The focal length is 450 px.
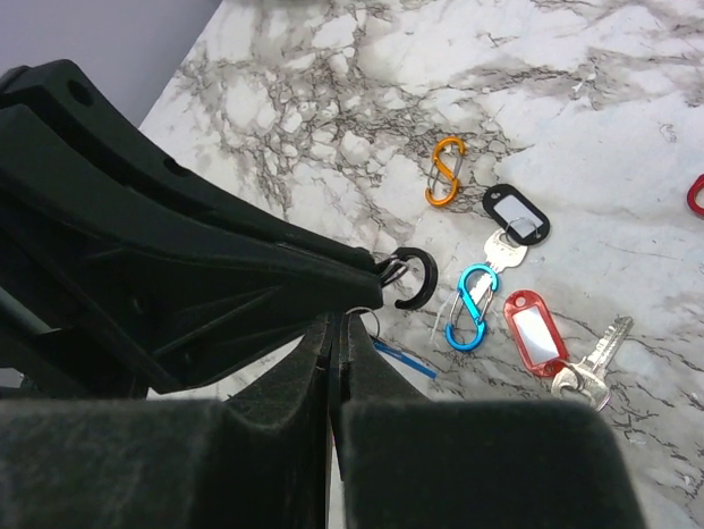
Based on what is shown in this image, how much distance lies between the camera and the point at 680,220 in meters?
0.215

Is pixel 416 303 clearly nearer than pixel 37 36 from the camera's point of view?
Yes

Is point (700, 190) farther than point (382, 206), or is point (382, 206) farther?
point (382, 206)

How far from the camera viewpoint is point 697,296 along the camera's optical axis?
0.201 m

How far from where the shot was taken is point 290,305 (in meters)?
0.157

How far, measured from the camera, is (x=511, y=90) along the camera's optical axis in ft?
0.967

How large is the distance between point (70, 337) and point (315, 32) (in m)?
0.407

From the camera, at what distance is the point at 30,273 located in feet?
0.362

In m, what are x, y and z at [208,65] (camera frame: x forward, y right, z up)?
(0.557, -0.180, 0.248)

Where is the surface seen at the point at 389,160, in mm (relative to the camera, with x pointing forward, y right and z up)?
(336, 28, 78)

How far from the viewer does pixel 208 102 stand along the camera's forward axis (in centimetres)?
52.5

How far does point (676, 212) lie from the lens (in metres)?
0.217

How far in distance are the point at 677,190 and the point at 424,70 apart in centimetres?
20.0

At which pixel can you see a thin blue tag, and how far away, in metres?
(401, 358), 0.275 metres

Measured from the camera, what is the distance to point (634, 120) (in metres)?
0.243

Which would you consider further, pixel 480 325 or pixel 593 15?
pixel 593 15

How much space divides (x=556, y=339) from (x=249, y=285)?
16.3 centimetres

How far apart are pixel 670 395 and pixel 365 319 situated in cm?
17.2
